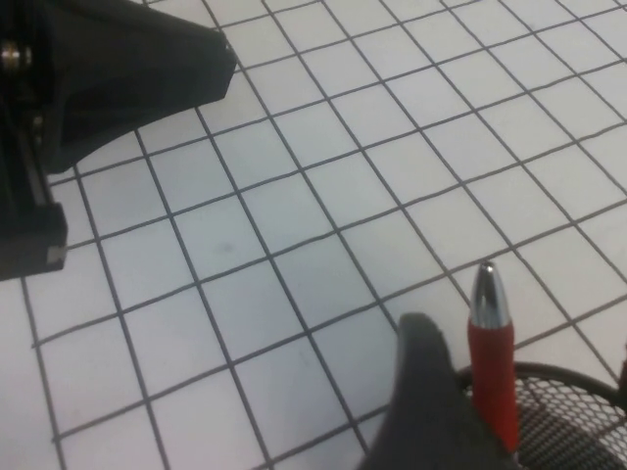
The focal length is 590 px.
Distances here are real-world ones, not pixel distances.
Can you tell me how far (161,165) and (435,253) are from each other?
16.6 cm

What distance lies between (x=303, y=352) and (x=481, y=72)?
0.766 feet

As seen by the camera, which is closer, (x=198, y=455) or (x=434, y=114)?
(x=198, y=455)

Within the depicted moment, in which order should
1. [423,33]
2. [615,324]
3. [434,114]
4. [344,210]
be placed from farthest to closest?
1. [423,33]
2. [434,114]
3. [344,210]
4. [615,324]

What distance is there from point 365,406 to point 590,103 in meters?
0.25

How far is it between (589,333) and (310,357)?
13.6 cm

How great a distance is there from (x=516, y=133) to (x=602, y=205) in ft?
0.22

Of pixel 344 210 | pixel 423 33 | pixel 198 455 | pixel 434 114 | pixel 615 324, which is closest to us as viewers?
pixel 198 455

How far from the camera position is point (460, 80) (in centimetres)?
39.3

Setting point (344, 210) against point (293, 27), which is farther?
point (293, 27)

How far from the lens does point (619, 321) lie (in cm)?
29.3

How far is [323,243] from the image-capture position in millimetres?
318

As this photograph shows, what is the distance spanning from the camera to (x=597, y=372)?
27.7cm

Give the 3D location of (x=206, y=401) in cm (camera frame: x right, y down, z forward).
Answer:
(-4.5, 7.3, 26.9)

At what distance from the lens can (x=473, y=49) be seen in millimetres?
410

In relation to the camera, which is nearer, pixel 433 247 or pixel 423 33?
pixel 433 247

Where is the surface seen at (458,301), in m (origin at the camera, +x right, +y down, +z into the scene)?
(0.077, 0.030, 0.298)

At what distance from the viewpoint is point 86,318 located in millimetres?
293

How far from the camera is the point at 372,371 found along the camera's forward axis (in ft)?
0.91

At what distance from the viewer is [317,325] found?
290 mm

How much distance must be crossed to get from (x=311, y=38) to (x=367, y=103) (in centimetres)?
7.4

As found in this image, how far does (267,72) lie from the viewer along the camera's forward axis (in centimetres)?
39.6

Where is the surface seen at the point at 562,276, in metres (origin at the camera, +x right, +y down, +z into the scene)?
(0.132, 0.018, 0.307)
